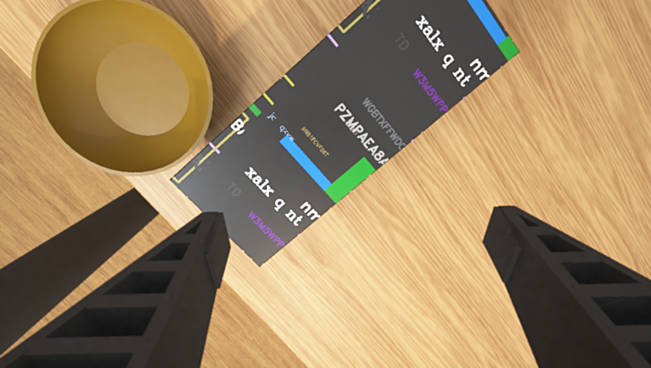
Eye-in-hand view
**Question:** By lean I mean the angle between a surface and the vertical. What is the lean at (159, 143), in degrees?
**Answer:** 48

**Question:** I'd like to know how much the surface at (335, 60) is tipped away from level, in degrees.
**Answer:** 0

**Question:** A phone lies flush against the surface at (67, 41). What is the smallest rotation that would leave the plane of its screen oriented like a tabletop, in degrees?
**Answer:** 55

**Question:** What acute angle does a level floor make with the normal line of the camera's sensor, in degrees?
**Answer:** 74

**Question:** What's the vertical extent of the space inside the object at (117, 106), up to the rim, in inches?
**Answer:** 1.4

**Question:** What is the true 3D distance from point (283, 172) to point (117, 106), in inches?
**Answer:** 7.0

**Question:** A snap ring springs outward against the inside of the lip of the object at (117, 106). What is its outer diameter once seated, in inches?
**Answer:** 5.1

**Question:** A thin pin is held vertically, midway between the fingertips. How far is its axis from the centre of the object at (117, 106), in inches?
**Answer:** 6.3

